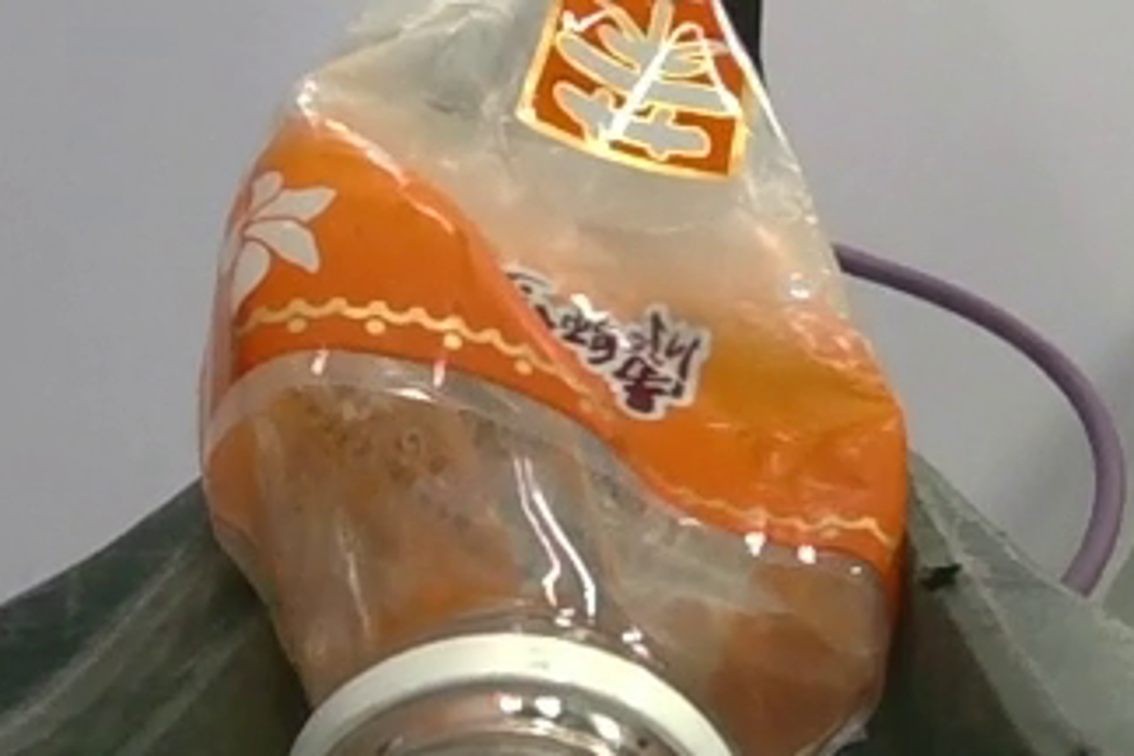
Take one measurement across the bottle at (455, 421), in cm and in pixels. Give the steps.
Real size ≈ 5.6 cm
Endpoints: (204, 421), (901, 421)
Size in pixels = 901 − 204 = 697 px
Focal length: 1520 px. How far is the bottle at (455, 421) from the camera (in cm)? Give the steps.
Depth = focal length × real size ÷ size in pixels = 1520 × 5.6 ÷ 697 = 12.2 cm
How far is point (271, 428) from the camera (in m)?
0.117
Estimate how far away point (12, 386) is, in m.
0.681
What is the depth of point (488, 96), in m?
0.136
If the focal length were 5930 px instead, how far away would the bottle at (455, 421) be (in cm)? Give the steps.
Depth = focal length × real size ÷ size in pixels = 5930 × 5.6 ÷ 697 = 47.6 cm
